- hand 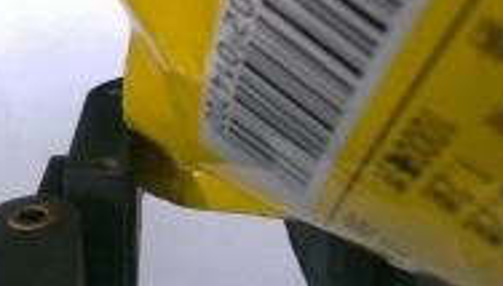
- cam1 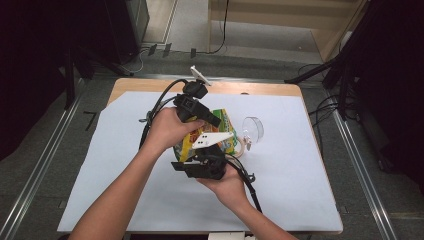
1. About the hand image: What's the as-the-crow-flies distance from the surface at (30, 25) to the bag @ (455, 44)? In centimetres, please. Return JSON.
{"answer_cm": 32.0}
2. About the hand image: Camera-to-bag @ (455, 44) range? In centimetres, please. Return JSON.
{"answer_cm": 4.7}
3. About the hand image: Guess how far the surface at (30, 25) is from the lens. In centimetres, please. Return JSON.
{"answer_cm": 32.5}
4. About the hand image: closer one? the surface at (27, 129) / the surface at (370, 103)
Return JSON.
{"answer": "surface at (370, 103)"}
